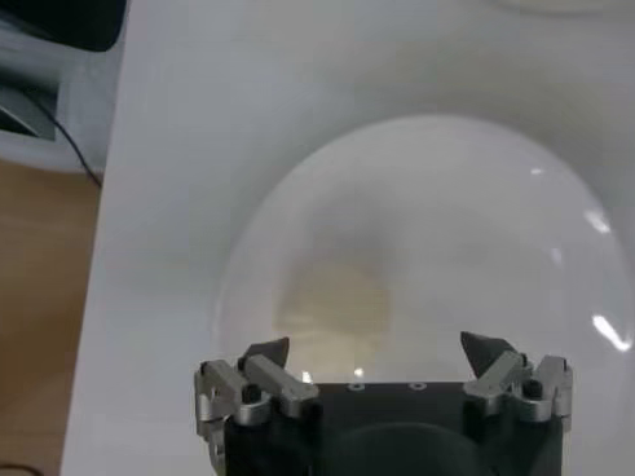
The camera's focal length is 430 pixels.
Q: What's the depth to the bun at (x=335, y=304)?
A: The camera is 315 millimeters from the bun at (x=335, y=304).
Q: Compute the norm of the vector from the surface at (x=624, y=216) to the plate at (x=483, y=219).
A: Close to 126 millimeters.
Q: What is the distance between the camera and the plate at (x=483, y=219)?
A: Its depth is about 315 millimeters.
